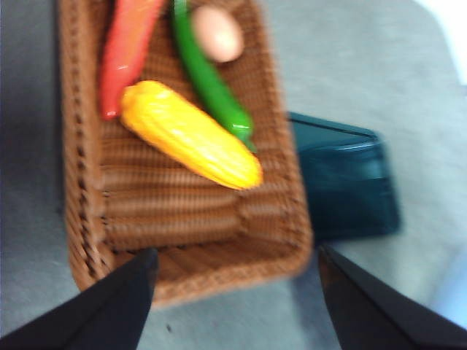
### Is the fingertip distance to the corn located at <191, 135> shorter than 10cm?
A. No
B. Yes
A

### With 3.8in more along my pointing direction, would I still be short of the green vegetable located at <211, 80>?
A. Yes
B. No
A

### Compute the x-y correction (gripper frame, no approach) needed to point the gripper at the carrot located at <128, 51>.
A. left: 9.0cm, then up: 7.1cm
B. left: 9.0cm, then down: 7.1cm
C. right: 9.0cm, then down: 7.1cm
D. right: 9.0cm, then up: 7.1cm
A

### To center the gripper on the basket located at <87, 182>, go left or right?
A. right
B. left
B

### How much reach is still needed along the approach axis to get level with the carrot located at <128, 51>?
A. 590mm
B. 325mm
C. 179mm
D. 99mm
C

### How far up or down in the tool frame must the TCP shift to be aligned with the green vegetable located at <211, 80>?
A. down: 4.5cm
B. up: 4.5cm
B

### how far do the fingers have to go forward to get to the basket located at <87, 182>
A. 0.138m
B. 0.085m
B

